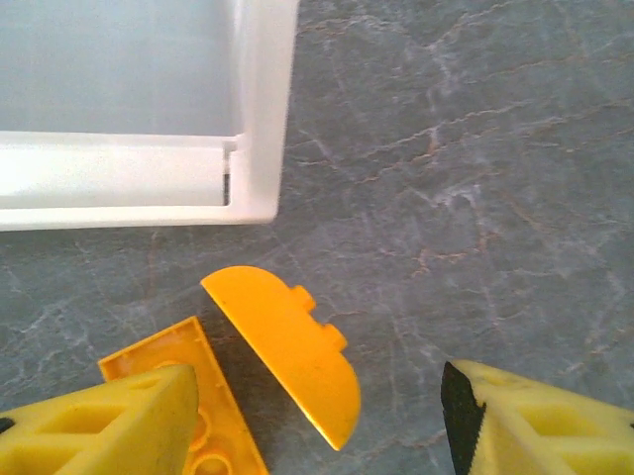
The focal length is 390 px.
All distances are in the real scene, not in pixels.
Point (245, 310) and point (111, 288) are 0.06 m apart.
Ranking point (111, 288) and point (349, 422) by depth, the farther comes out as point (111, 288).
Between point (245, 310) and point (26, 117), the greater distance from the camera belongs to point (26, 117).
Comparing point (611, 338) and point (572, 32), the smaller distance from the camera belongs to point (611, 338).
Measured from the camera, point (187, 349) is 0.13 m away.
The real-world distance between point (349, 422) and point (26, 117) is approximately 0.15 m.
The distance from point (187, 349) to point (611, 338) is 0.19 m.
